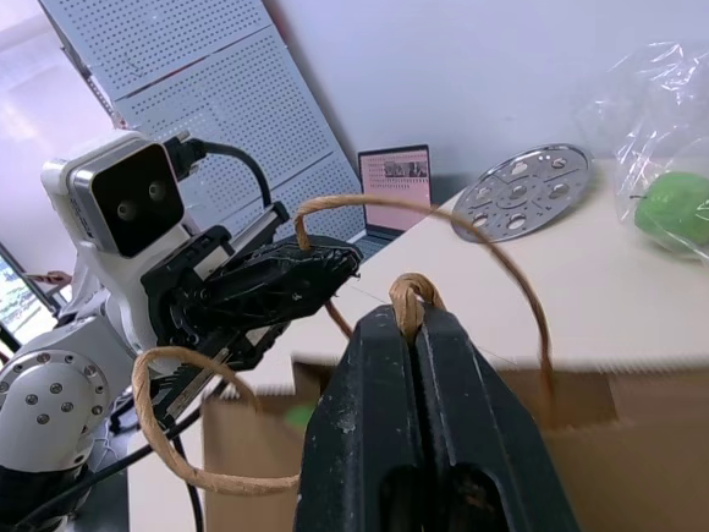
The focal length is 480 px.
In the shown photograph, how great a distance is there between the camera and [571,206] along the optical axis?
618 mm

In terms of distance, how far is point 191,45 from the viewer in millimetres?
1167

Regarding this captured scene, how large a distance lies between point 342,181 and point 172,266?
1191mm

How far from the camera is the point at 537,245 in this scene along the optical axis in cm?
58.0

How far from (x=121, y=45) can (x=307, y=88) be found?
454 millimetres

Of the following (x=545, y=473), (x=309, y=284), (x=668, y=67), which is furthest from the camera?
(x=668, y=67)

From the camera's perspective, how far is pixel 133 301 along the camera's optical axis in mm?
208

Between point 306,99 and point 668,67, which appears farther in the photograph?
point 306,99

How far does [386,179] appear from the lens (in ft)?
3.699

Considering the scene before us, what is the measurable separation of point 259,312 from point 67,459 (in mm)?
147

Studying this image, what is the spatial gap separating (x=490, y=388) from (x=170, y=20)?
131.1cm

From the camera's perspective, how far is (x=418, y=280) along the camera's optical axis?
10.8 centimetres

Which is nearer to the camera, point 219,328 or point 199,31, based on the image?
point 219,328

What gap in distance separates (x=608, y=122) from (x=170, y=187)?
1.543 feet

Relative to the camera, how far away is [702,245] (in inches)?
16.62

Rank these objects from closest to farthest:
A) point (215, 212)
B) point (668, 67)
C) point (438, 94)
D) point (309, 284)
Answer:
point (309, 284), point (668, 67), point (438, 94), point (215, 212)

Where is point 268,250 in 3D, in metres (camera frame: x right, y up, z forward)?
(-0.036, 0.006, 0.201)

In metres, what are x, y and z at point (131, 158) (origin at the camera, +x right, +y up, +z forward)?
(-0.089, 0.043, 0.191)

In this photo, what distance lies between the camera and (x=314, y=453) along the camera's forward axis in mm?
62

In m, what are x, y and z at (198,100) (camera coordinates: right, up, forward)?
(-0.390, 0.412, 1.199)

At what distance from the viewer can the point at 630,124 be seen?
0.486 meters

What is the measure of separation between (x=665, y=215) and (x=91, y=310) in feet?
1.503

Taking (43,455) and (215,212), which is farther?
(215,212)
